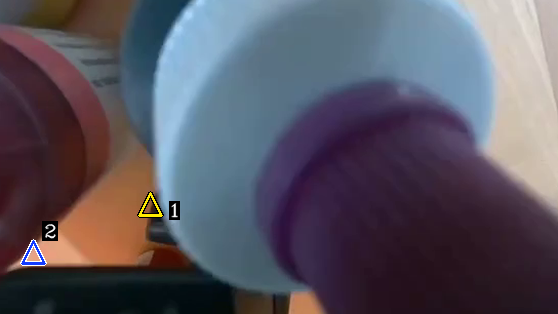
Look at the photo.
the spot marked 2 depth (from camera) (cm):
12.6
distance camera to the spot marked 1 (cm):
12.5
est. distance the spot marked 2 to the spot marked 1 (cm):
4.6
